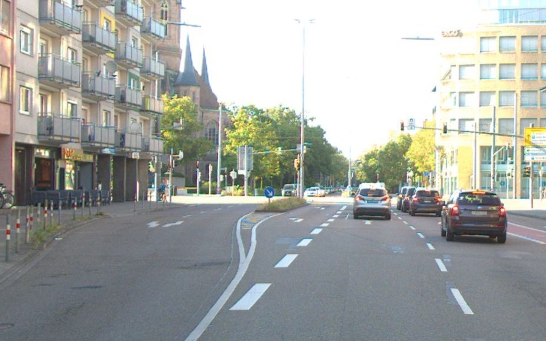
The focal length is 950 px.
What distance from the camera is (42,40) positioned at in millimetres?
52326

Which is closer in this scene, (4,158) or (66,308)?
(66,308)

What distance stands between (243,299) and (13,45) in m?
35.3

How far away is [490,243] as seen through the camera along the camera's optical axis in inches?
1012

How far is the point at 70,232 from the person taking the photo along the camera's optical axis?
31.9m

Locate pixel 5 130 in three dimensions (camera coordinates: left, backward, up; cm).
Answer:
(1204, -4481, 169)

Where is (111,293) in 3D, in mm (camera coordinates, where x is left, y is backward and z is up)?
(2370, -14436, -1737)

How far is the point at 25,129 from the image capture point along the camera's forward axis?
48.1 m

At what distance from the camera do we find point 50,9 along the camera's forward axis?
175 feet

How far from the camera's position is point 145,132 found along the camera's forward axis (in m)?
75.8

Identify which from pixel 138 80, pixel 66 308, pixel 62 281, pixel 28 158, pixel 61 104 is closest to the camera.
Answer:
pixel 66 308

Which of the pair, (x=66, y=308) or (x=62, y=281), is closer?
(x=66, y=308)

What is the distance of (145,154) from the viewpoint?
237ft

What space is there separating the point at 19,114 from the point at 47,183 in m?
9.50

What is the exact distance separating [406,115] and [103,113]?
78.0 feet

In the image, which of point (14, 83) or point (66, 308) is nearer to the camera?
point (66, 308)

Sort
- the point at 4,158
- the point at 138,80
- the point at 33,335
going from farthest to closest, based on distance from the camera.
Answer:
the point at 138,80 > the point at 4,158 > the point at 33,335

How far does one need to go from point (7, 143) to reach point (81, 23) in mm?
10283

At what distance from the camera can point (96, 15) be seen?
6111 cm

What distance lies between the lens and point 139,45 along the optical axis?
7160cm

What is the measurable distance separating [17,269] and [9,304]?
5.36m

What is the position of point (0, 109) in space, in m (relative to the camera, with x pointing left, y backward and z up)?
(12.07, -44.23, 2.58)

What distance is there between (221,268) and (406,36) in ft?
94.6
